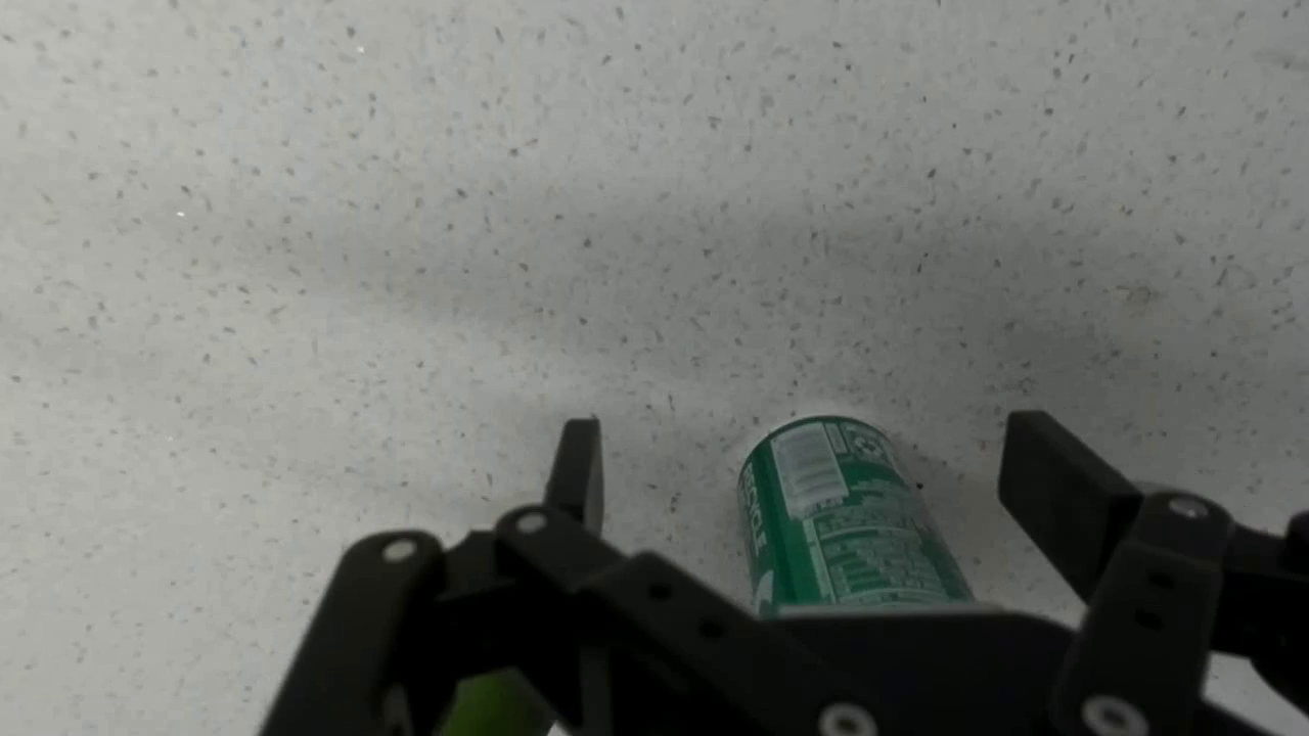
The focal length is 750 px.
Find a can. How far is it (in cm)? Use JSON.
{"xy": [849, 521], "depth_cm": 19.9}
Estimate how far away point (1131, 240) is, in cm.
22.5
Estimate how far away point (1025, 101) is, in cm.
20.8
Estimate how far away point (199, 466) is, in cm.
25.9
